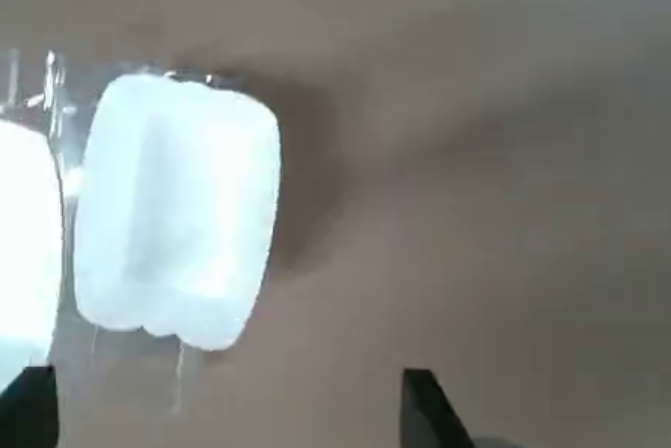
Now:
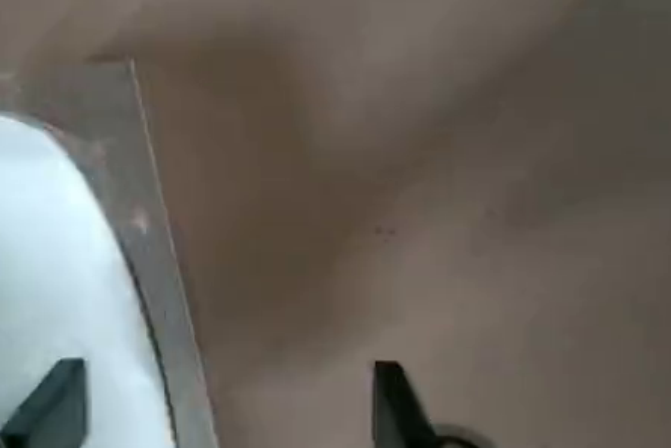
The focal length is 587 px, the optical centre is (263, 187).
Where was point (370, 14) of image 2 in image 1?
[369, 102]
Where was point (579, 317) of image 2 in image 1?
[427, 279]
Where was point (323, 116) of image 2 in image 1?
[330, 145]
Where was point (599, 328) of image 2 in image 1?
[435, 287]
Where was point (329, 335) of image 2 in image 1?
[297, 263]
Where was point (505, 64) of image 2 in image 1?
[425, 146]
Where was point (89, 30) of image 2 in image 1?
[217, 61]
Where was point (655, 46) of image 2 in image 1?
[490, 157]
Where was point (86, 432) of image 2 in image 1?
on the gripper
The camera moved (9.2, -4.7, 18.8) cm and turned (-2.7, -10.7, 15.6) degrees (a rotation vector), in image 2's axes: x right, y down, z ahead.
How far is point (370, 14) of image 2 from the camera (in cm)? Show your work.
Match in image 1: (369, 102)
Lens distortion: small
Corrected for the turn = (369, 102) rotated by (2.7, 10.7, -15.6) degrees = (455, 26)
Disparity in x = 455 - 370 = 85 px
Pixels from centre = 455 - 263 = 192 px
Depth = (focal length × move right - pixels from centre × move ahead) / disparity = (587 × 9.2 - 192 × 18.8) / 85 = (5400.4 - 3609.6) / 85 = 1790.8 / 85 = 21.1 cm
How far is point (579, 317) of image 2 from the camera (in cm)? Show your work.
Match in image 1: (427, 279)
Lens distortion: small
Corrected for the turn = (427, 279) rotated by (2.7, 10.7, -15.6) degrees = (568, 191)
Disparity in y = 191 - 317 = -126 px
Pixels from centre = 191 - 187 = 4 px
Depth = (focal length × move down - pixels from centre × move ahead) / disparity = (587 × (-4.7) - 4 × 18.8) / (-126) = (-2758.9 - 75.2) / (-126) = -2834.1 / (-126) = 22.5 cm
